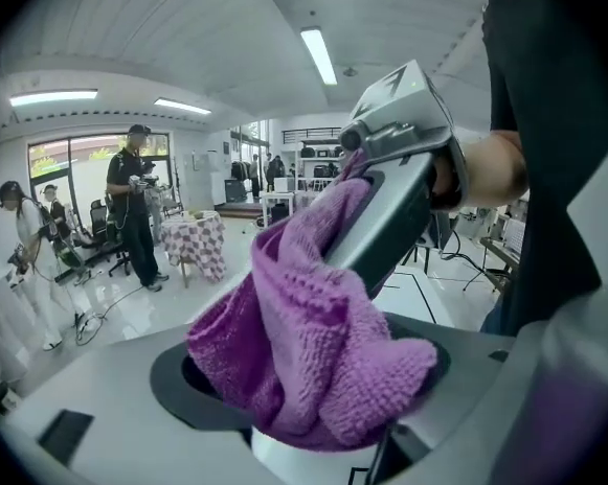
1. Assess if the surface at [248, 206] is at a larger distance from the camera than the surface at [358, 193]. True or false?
True
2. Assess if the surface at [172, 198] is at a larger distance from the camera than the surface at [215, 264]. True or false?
True
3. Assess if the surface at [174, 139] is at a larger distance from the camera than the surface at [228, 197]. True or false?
False
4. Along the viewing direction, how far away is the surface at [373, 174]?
0.1 m
